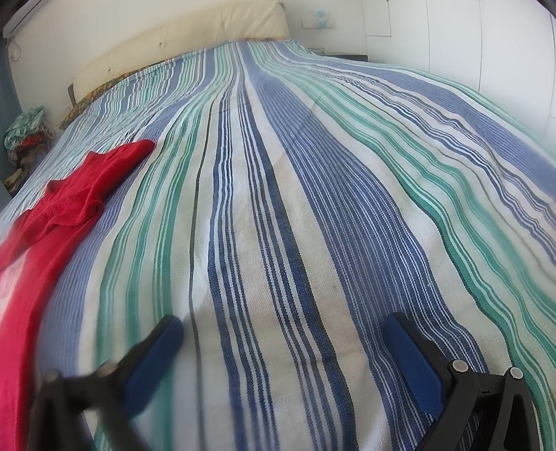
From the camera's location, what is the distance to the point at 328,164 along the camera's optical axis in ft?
0.553

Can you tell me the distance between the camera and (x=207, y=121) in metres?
0.297

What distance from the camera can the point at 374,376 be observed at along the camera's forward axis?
72 millimetres

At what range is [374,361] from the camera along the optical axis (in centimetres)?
7.7

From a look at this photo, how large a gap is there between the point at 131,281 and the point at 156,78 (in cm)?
145.6

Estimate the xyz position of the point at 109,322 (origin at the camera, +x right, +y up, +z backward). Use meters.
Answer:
(-0.095, -0.052, -0.100)

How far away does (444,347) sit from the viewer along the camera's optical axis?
2.84 inches

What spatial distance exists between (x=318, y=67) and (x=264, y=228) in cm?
57.2

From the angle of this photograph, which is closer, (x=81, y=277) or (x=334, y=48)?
(x=81, y=277)

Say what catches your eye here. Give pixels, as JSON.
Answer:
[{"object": "sweater", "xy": [46, 229]}, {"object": "headboard", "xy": [200, 25]}]

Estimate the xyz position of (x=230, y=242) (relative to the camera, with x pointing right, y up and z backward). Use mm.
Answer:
(-26, -9, -129)

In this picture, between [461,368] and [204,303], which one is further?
[204,303]

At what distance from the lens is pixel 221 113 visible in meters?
0.310

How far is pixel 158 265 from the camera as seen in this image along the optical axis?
12.6 centimetres

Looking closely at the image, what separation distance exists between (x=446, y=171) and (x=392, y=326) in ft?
0.424

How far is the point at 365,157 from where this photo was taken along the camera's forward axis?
0.170 m

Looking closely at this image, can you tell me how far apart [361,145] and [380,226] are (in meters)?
0.094

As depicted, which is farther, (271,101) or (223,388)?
(271,101)
